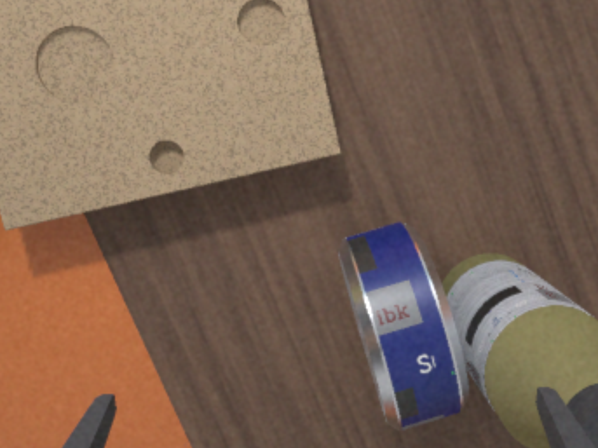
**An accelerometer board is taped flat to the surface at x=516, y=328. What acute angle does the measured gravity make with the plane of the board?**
1 deg

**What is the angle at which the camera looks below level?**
78 deg

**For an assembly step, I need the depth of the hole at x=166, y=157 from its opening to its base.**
0.7 centimeters

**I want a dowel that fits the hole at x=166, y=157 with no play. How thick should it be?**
1.5 centimeters

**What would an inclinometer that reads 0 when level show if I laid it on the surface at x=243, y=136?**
0 deg

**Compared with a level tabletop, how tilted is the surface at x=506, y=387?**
63 deg

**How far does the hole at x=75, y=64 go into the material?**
0.3 centimeters

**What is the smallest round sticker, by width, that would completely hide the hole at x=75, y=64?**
3.2 centimeters

